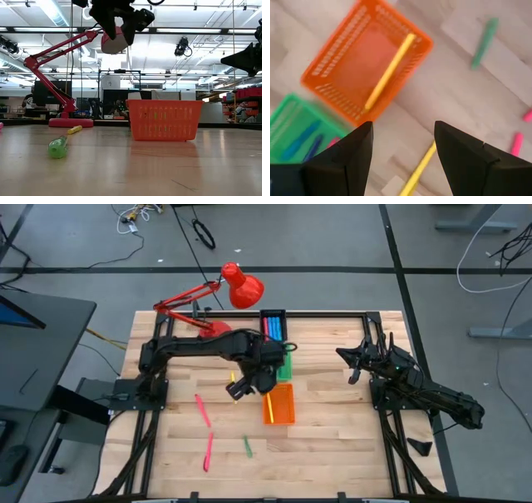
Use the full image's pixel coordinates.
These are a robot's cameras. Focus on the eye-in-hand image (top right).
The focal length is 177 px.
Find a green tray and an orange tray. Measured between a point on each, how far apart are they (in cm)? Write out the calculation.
Green tray: pixel (285, 133), depth ≈ 29.6 cm
Orange tray: pixel (369, 60), depth ≈ 28.9 cm
Difference in the image plane ≈ 18.8 cm
Depth difference = 29.6 - 28.9 = 0.7 cm
Distance = √(difference in the image plane² + depth difference²) = √(18.8² + 0.7²) = 18.8 cm
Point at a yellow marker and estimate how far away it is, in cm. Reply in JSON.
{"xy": [418, 171], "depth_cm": 30.2}
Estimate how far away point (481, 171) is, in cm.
6.1
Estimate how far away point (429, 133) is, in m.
0.30
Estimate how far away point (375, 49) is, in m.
0.29
